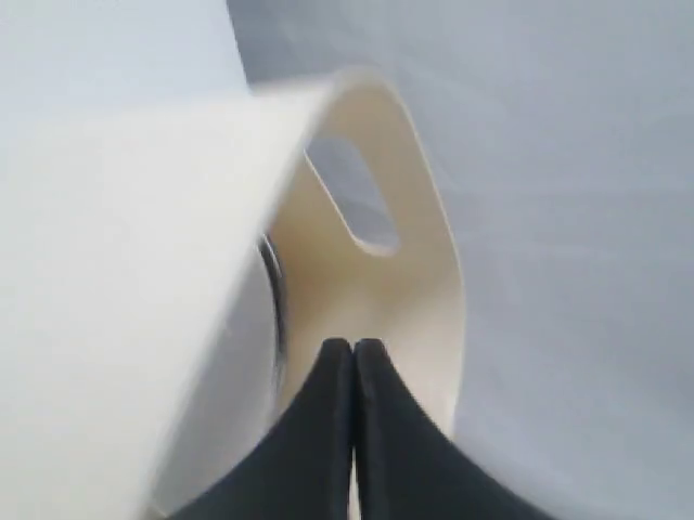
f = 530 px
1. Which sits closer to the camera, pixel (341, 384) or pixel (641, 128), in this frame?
pixel (341, 384)
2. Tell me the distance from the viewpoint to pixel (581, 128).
32.3 centimeters
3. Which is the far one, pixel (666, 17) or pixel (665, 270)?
pixel (665, 270)
